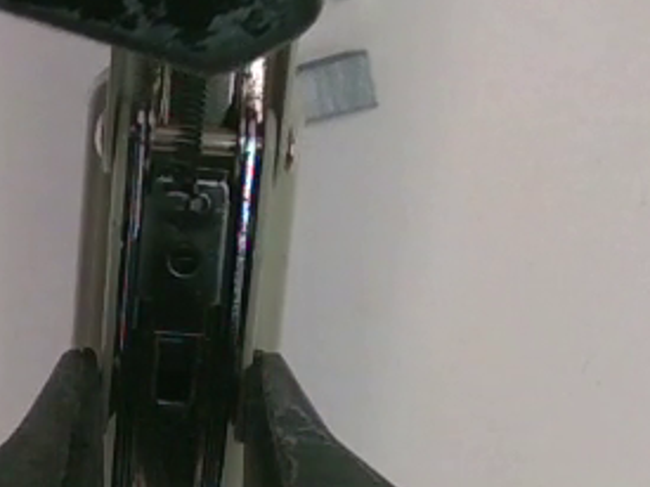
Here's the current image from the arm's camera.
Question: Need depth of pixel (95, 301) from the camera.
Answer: About 13.6 centimetres from the camera.

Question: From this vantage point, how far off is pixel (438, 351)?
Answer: Its depth is about 22.4 centimetres.

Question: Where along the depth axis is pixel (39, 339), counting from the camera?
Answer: About 27.8 centimetres.

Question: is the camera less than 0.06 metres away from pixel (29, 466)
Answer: Nope

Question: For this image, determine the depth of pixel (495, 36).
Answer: 20.9 centimetres, roughly.

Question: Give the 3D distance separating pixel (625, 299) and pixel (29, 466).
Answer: Approximately 13.9 centimetres.

